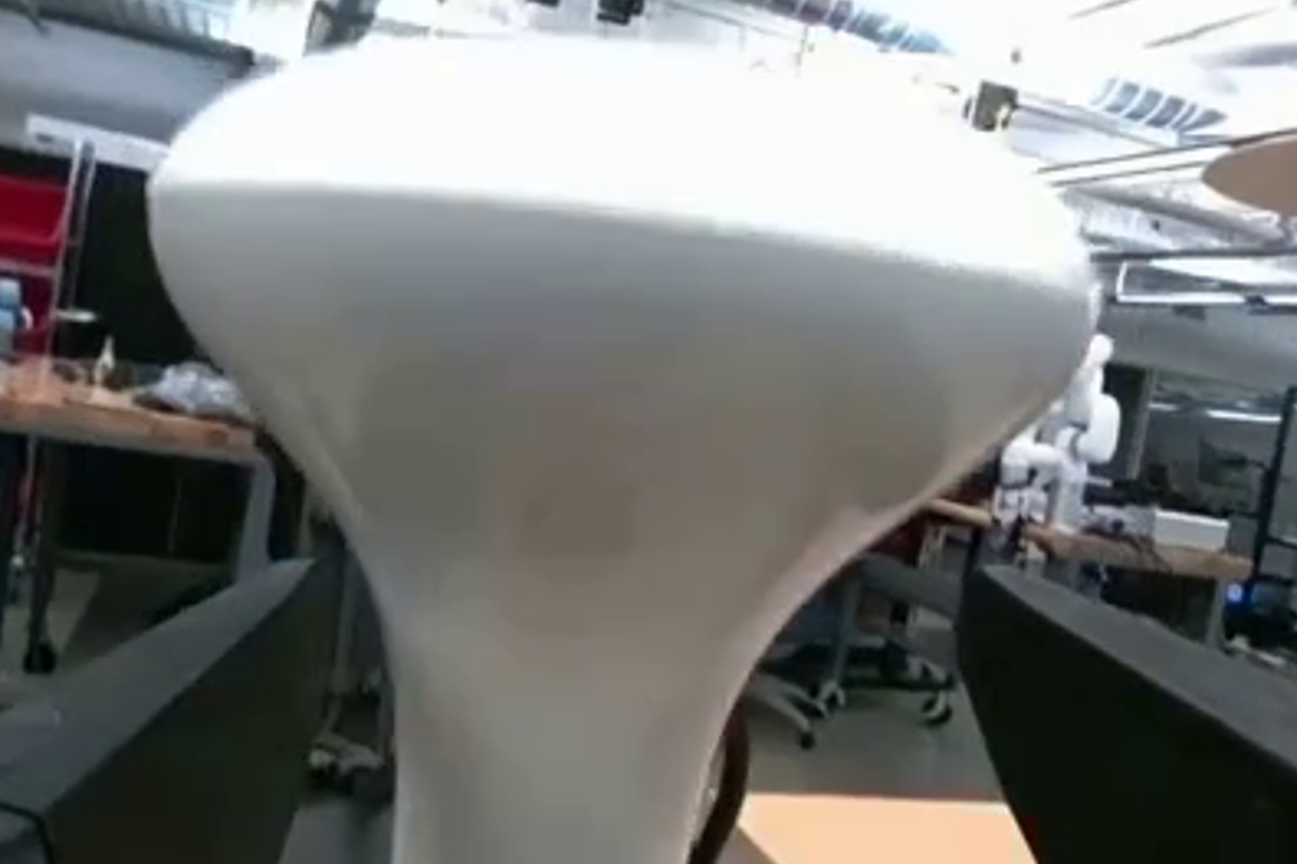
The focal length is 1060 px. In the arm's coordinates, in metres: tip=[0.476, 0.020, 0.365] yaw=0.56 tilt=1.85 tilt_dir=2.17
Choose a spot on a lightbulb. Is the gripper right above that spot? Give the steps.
Lightbulb: pixel (605, 340)
Going straight down, the gripper lands at: (618, 760)
Offset right in the image ≈ -0.009 m
Offset up in the image ≈ -0.022 m, after correcting for the viewing angle (in raw pixels, the point is above the landing spot)
Image right, in the arm's axes = (cos(yaw), sin(yaw)) = (cos(0.56), sin(0.56)) = (0.847, 0.531)
Image up, in the arm's axes = (-sin(yaw), cos(yaw)) = (-0.531, 0.847)
Move = offset right · image right + offset up · image up = -0.009 · (0.847, 0.531) + (-0.022) · (-0.531, 0.847) = (0.004, -0.023) m
Target = tip + move = (0.476, 0.020) + (0.004, -0.023) = (0.480, -0.003) m
Distance to move = √(0.004² + (-0.023)²) = 0.023 m
Lined up (within 0.02 m)? 0.023 ≥ 0.02, so no
